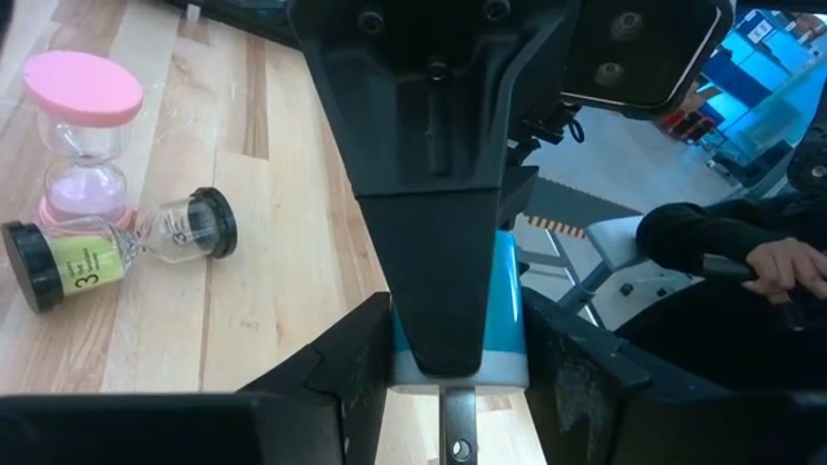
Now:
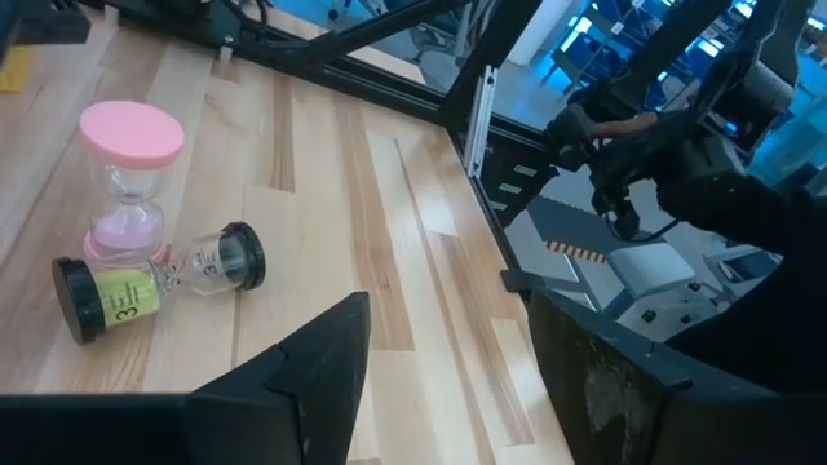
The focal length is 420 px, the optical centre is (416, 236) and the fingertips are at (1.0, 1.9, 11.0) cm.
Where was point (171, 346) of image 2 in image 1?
[137, 315]
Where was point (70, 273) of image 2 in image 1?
[21, 239]
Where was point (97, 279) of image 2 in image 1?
[52, 245]
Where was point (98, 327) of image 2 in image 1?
[56, 295]
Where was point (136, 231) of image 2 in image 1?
[96, 196]
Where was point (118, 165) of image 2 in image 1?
[69, 123]
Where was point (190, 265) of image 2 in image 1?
[156, 232]
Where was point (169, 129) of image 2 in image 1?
[125, 83]
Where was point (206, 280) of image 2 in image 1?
[174, 248]
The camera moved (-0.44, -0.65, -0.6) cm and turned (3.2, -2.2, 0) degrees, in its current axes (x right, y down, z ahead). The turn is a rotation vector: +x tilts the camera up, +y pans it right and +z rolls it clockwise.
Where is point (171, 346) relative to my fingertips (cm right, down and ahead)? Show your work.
Match in image 1: (137, 315)
Lens distortion: small
With the camera's turn undone = (137, 315) rotated by (-3.2, 2.2, 0) degrees = (157, 337)
Shift in x = 157 - 171 = -14 px
Pixels from centre = 157 - 416 = -259 px
Depth = (focal length * move right - pixels from centre * move ahead) / shift = (420 * (-0.44) - (-259) * (-0.6)) / (-14) = (-184.8 - 155.4) / (-14) = -340.2 / (-14) = 24.3 cm
Right of the camera = (x - centre x) * depth / focal length = (171 - 416) * 24.3 / 420 = -14.2 cm
Down from the camera = (y - centre y) * depth / focal length = (346 - 236) * 24.3 / 420 = 6.4 cm
From the fingertips = (right, down, depth) - fingertips = (-14.2, 6.4, 24.3) - (1.0, 1.9, 11.0) = (-15.2, 4.5, 13.3) cm
If I closed now, would that point be between the fingertips? no
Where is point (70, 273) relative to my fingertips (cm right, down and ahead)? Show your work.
Match in image 1: (21, 239)
Lens distortion: small
With the camera's turn undone = (21, 239) rotated by (-3.2, 2.2, 0) degrees = (50, 262)
Shift in x = 50 - 70 = -20 px
Pixels from centre = 50 - 416 = -366 px
Depth = (focal length * move right - pixels from centre * move ahead) / shift = (420 * (-0.44) - (-366) * (-0.6)) / (-20) = (-184.8 - 219.6) / (-20) = -404.4 / (-20) = 20.2 cm
Right of the camera ~ -16.9 cm
Down from the camera ~ 1.8 cm
From the fingertips = (right, down, depth) - fingertips = (-16.9, 1.8, 20.2) - (1.0, 1.9, 11.0) = (-17.9, -0.1, 9.2) cm
If I closed now, would that point be between the fingertips? no
